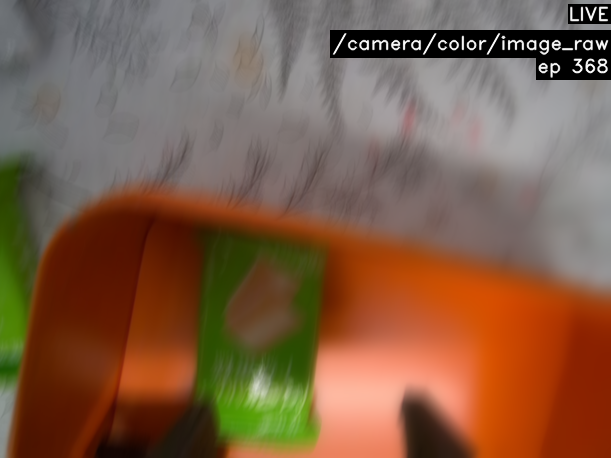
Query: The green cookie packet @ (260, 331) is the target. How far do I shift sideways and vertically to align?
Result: 0.5 inches to the left, then 0.3 inches up
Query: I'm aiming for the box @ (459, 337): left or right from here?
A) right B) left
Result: A
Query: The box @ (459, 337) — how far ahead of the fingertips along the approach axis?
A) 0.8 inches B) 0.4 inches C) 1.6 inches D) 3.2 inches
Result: C
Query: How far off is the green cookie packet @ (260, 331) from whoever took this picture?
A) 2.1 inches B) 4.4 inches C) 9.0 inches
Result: B
